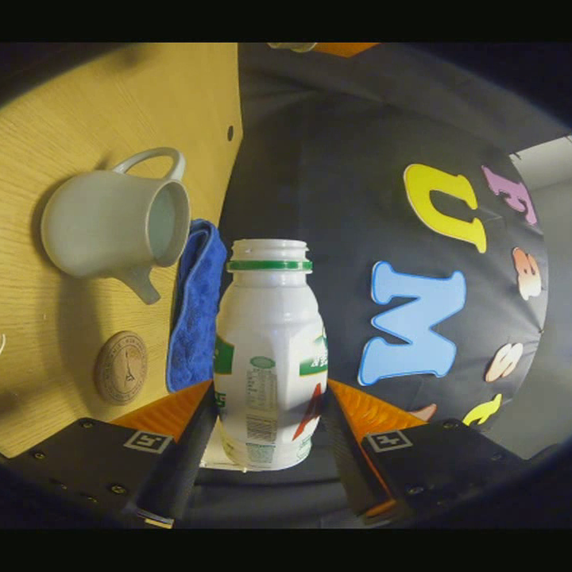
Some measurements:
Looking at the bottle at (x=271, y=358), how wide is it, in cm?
5.2
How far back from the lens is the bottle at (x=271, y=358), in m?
0.105
